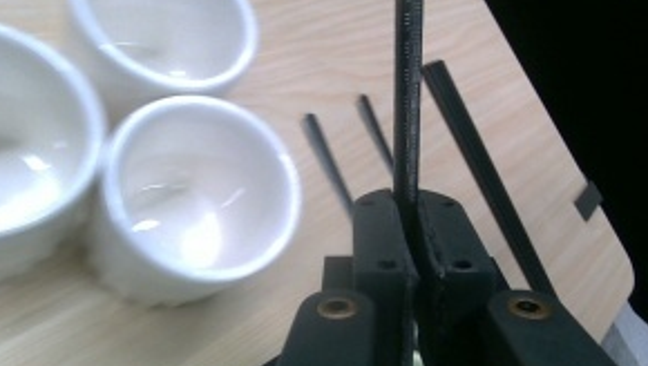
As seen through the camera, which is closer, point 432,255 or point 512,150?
point 432,255

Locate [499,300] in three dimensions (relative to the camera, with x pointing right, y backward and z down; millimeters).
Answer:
(27, -72, 18)

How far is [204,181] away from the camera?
0.682 feet

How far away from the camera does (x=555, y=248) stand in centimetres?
36.4

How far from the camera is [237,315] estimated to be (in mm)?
218

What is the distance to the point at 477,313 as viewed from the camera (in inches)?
2.99

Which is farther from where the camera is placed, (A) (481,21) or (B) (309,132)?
(A) (481,21)

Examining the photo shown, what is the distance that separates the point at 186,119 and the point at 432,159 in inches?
7.76

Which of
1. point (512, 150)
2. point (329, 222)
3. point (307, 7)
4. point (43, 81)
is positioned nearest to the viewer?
point (43, 81)

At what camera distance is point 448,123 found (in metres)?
0.35

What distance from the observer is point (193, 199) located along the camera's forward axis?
218mm

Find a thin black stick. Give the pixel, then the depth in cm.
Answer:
(410, 56), 9.5 cm

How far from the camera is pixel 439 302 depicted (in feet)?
0.25

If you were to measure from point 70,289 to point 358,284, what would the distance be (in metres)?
0.15

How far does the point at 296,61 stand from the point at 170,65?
0.08 meters

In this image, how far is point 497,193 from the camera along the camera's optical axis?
0.34 meters

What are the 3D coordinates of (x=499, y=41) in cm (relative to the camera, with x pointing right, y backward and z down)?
(15.7, -42.8, -12.7)

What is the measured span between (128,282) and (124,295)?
25mm
